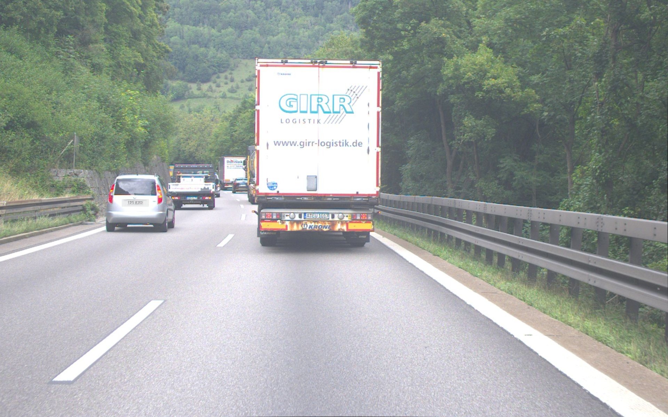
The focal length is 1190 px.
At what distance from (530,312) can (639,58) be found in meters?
21.5

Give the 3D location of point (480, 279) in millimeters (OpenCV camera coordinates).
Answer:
(2267, 1145, 18160)

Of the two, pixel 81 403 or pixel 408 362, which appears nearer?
pixel 81 403

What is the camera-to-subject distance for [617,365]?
9.84 m

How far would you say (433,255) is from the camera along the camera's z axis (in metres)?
23.8

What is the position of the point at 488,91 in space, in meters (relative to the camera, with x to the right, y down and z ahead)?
(5.62, -4.03, 42.72)

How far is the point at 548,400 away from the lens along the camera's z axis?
829 cm

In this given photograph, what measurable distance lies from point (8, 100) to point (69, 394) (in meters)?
32.2

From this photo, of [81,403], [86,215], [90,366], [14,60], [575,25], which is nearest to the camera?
[81,403]

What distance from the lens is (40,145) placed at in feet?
131

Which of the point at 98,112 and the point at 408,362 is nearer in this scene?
the point at 408,362

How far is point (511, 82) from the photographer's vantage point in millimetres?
42078

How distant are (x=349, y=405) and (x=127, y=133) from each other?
44.7m

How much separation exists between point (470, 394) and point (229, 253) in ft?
50.7

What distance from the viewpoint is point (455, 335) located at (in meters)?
11.6

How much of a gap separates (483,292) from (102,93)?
35.2 meters

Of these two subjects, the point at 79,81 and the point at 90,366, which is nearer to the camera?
the point at 90,366

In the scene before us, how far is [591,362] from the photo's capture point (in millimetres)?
9839

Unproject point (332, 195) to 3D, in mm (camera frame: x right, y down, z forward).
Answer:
(9, -168, 23534)

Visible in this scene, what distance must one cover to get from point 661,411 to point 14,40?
4382 cm

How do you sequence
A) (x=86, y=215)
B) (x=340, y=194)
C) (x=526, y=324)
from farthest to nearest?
(x=86, y=215)
(x=340, y=194)
(x=526, y=324)

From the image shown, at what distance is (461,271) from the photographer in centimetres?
1969

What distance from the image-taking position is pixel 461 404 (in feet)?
26.4
